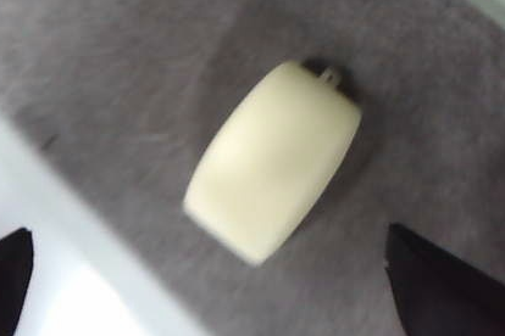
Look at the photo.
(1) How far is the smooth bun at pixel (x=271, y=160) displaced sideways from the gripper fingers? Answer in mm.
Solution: right 18 millimeters
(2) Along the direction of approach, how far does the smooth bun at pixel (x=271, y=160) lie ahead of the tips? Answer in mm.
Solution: about 42 millimeters
